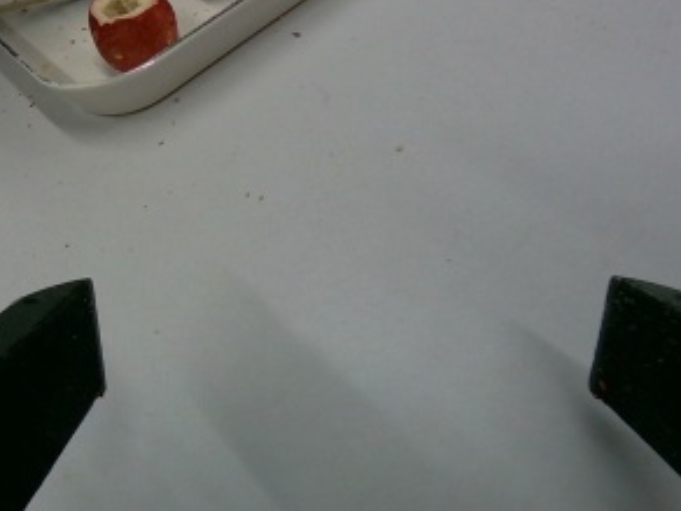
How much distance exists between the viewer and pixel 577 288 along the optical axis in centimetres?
12.0

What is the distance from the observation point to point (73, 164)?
0.164 meters

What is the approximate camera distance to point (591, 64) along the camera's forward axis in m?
0.160

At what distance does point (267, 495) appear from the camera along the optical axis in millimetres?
102

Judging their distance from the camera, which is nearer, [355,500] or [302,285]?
[355,500]

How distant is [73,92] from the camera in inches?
6.17

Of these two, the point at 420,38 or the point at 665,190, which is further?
the point at 420,38

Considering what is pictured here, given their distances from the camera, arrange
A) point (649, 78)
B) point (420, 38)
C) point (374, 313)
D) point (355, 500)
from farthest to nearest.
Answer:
point (420, 38) → point (649, 78) → point (374, 313) → point (355, 500)

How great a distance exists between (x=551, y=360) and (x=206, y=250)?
8.9cm

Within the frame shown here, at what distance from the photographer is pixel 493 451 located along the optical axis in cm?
10.3

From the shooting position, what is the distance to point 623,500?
0.096 metres

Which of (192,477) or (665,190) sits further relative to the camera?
(665,190)

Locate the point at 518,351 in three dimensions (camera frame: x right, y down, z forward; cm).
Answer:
(3.8, 2.1, 11.3)

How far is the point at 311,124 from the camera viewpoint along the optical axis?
0.160 metres

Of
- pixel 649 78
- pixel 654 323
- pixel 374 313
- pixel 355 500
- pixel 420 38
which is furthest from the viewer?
pixel 420 38

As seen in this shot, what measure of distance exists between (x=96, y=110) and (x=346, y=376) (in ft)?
0.417

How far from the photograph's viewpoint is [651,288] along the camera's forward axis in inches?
3.21

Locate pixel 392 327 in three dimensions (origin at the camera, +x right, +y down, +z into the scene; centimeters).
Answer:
(1.2, 1.7, 11.9)

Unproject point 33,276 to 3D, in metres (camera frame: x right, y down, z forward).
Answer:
(-0.089, 0.006, 0.139)

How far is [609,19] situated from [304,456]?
0.164 metres

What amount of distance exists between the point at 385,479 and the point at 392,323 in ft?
0.113

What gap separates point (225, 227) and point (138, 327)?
0.036 meters

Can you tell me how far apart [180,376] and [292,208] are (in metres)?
0.054
